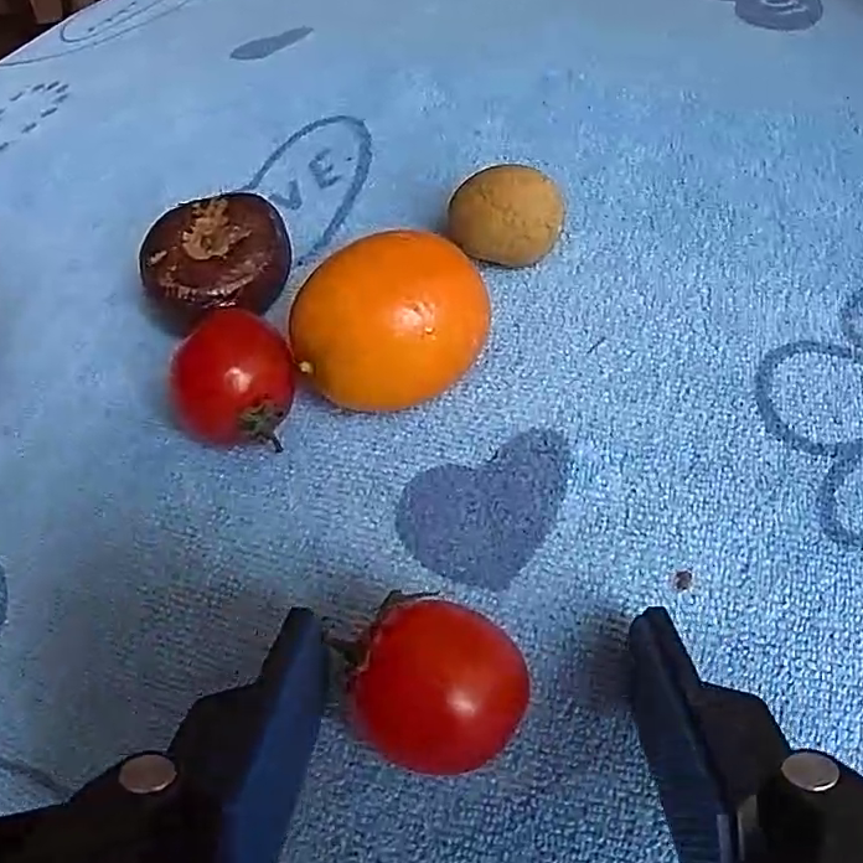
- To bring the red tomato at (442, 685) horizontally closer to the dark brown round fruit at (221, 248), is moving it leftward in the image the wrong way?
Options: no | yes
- no
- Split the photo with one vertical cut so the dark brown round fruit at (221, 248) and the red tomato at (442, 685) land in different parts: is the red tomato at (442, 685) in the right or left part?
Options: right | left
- right
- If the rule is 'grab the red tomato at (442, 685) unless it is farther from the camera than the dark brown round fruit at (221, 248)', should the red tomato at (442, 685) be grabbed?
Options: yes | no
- yes
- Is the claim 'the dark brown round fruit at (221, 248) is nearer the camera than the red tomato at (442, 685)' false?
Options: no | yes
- yes
